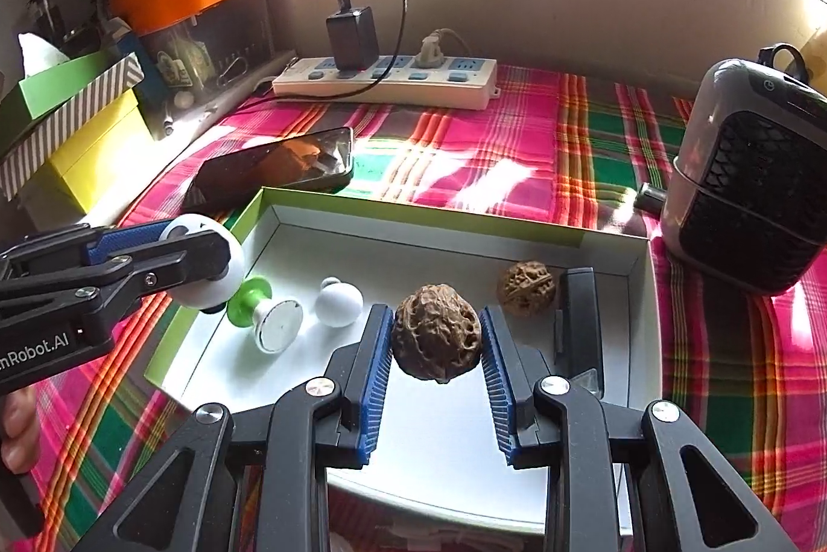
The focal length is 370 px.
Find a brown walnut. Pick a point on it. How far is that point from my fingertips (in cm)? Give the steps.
Where the fingertips would meet: pixel (435, 324), depth ~ 12.9 cm
Brown walnut: pixel (436, 331), depth ~ 10.1 cm
Forward = object depth - fingertip depth = 10.1 - 12.9 = -2.8 cm
Right of the fingertips ~ 0.0 cm
Down from the fingertips ~ -0.6 cm
Straight-line distance = sqrt(forward**2 + right**2 + down**2) = sqrt((-2.8)**2 + 0.0**2 + (-0.6)**2) = 2.9 cm
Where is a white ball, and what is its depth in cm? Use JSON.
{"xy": [338, 301], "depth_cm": 18.0}
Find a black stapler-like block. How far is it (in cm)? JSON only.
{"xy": [580, 324], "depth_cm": 15.6}
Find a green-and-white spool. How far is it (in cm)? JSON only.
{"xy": [262, 310], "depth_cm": 17.3}
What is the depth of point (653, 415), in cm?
6.2
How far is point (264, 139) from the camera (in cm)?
34.6
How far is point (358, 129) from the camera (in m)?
0.338
